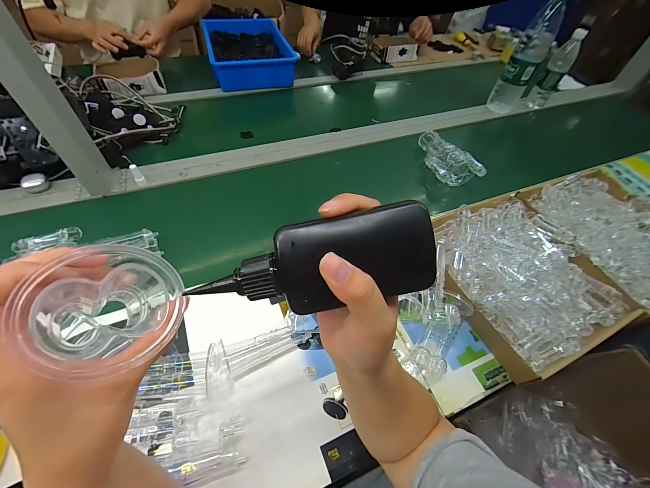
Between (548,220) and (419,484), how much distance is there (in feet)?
1.938

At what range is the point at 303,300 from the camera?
16.5 centimetres

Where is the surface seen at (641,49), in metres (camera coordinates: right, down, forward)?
(1.319, -0.810, 1.177)

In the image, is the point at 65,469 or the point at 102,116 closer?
the point at 65,469

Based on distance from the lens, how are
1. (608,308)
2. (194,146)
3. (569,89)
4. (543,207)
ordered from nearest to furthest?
1. (608,308)
2. (543,207)
3. (194,146)
4. (569,89)

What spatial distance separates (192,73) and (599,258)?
1.481m

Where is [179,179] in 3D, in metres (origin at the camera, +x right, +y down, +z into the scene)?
(-0.348, -0.154, 0.674)

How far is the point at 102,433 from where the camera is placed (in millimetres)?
156

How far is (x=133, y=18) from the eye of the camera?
104.0cm

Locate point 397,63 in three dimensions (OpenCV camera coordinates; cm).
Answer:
(30.2, -75.5, 117.9)

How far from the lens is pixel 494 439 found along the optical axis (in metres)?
0.652

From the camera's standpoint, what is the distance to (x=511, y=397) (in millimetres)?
698

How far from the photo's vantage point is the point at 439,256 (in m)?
0.473

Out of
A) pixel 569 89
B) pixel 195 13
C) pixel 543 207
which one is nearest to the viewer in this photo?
pixel 543 207

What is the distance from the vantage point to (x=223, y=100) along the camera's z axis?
944 mm

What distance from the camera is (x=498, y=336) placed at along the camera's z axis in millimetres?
444

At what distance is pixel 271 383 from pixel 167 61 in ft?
4.332

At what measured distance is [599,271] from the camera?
21.17 inches

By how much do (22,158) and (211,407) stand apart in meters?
0.675

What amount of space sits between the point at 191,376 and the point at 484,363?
45.9 centimetres

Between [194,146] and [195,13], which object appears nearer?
[194,146]

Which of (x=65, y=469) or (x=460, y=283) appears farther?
(x=460, y=283)

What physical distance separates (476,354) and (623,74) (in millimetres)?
1614
